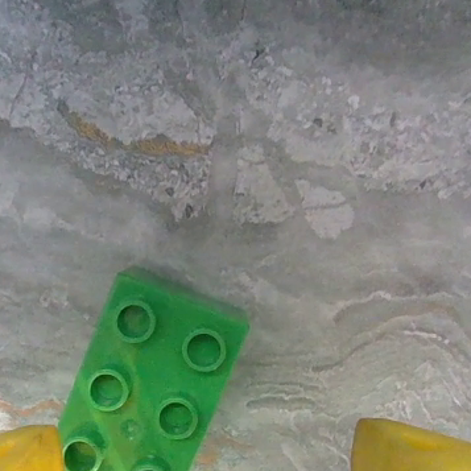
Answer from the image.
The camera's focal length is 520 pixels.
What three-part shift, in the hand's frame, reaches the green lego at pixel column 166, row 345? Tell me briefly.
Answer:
Looks like 0.4 in left, 0.1 in up and 1.1 in forward.
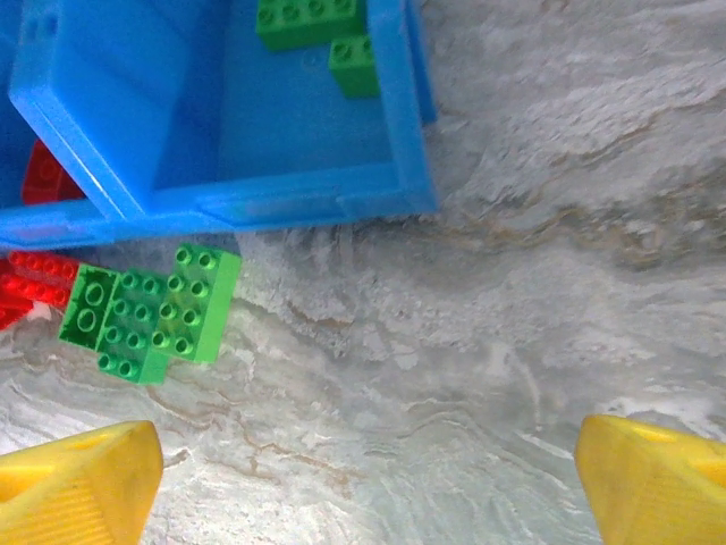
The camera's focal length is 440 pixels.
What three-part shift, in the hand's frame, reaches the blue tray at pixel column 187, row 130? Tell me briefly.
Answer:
Looks like 4.0 in left, 1.5 in up and 7.6 in forward.
